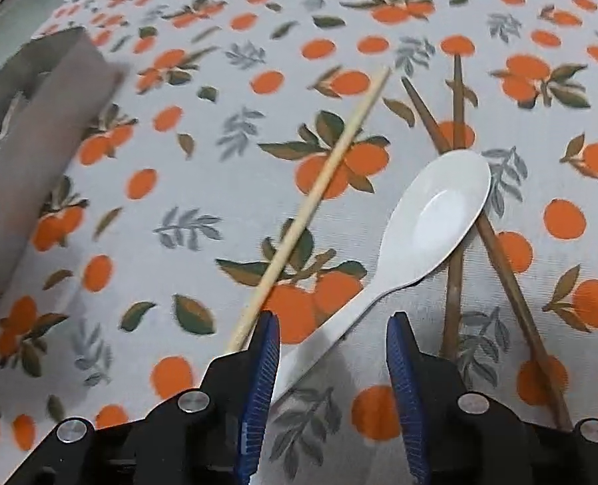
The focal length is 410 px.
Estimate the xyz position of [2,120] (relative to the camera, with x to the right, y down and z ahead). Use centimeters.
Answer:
(-26.9, -10.4, 28.5)

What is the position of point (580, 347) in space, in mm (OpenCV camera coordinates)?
(107, 42, 127)

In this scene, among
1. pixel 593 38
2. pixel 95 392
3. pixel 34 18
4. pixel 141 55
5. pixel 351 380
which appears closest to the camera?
pixel 351 380

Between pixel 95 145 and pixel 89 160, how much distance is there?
0.49 inches

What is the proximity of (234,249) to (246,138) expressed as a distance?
0.067 meters

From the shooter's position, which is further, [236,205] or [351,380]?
[236,205]

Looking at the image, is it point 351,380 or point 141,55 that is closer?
point 351,380

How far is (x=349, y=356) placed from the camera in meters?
0.151

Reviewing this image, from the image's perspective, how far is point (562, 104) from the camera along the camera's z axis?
6.99 inches

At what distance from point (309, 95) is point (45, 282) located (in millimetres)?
190

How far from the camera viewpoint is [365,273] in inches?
6.50

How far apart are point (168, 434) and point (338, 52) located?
9.03 inches

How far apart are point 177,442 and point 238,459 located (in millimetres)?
12

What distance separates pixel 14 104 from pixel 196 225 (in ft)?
0.793

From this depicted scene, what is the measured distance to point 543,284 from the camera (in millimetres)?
143

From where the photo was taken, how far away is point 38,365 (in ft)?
0.607

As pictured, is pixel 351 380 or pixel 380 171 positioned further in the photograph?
pixel 380 171

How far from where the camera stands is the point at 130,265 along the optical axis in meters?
0.197

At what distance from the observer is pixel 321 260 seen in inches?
6.81

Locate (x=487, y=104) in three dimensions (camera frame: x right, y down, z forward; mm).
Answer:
(97, -71, 189)

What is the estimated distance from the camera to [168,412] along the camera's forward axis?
0.077 meters

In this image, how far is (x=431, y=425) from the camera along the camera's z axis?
0.242 feet

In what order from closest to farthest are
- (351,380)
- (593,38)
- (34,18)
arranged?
(351,380) → (593,38) → (34,18)
